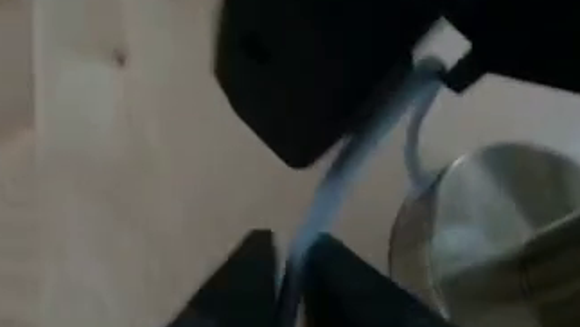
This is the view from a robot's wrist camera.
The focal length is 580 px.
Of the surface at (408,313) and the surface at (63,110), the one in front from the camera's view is the surface at (408,313).
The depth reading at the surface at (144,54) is 10.4 inches.
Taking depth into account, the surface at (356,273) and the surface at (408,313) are 0.5 inches apart.
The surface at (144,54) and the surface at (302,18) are 7.9 inches apart.
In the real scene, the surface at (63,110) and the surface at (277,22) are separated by 6.9 inches, point to point.
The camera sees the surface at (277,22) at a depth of 3.1 inches.
